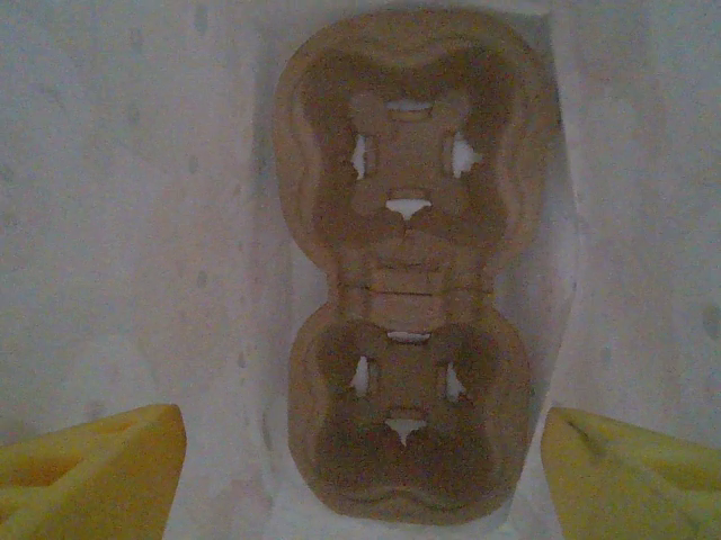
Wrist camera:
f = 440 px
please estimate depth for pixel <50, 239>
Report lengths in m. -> 0.250
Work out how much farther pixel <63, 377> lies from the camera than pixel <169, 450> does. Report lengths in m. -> 0.179
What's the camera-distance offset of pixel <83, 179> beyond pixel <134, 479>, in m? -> 0.164
